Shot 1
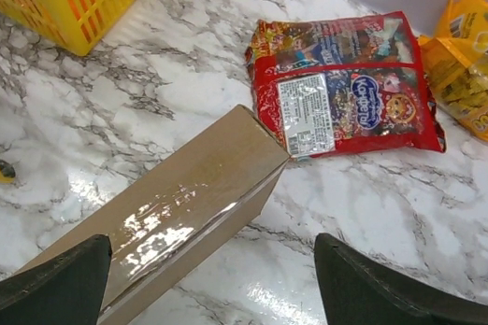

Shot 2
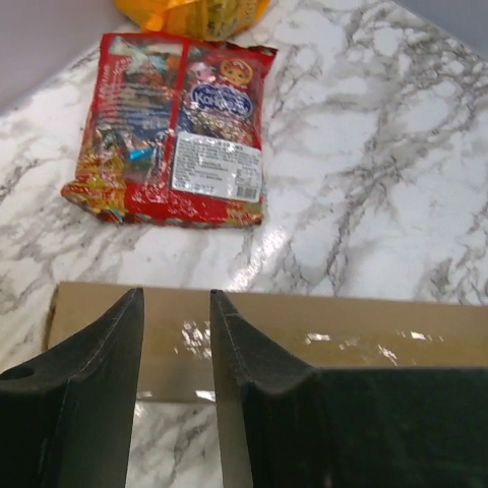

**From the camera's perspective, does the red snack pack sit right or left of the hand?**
left

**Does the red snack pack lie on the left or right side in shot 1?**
right

